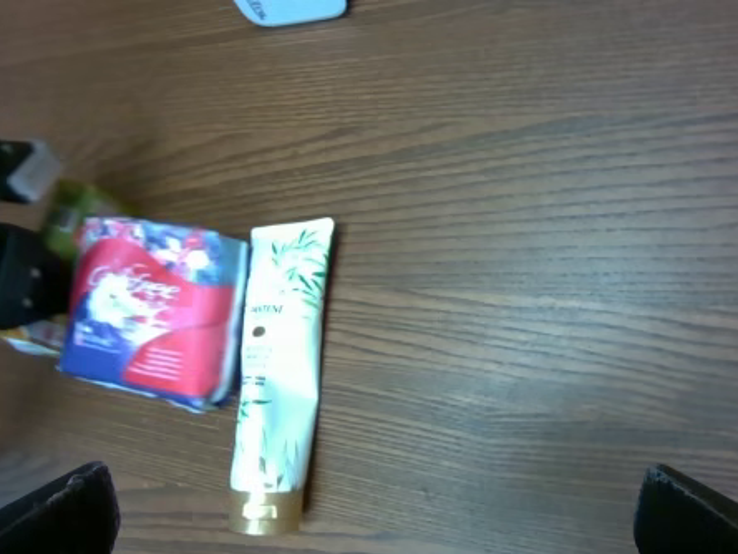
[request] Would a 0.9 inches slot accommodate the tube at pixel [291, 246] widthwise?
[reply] no
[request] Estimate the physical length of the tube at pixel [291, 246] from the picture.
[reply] 8 inches
